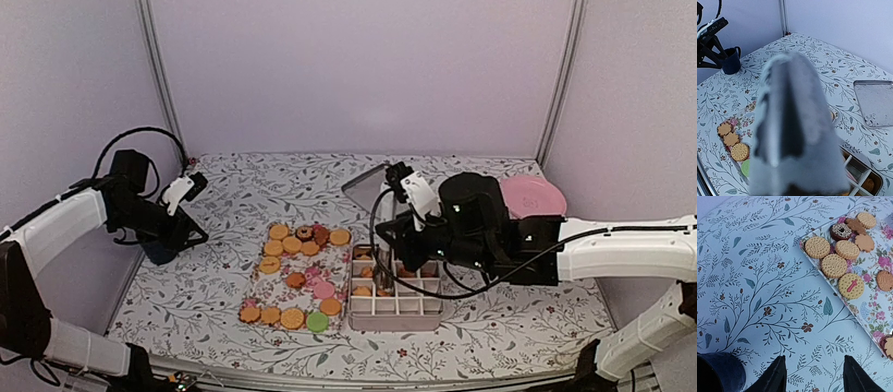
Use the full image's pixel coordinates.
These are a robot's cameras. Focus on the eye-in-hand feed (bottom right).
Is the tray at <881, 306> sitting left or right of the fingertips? Easy: right.
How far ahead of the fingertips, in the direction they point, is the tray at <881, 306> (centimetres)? Approx. 14.3 centimetres.
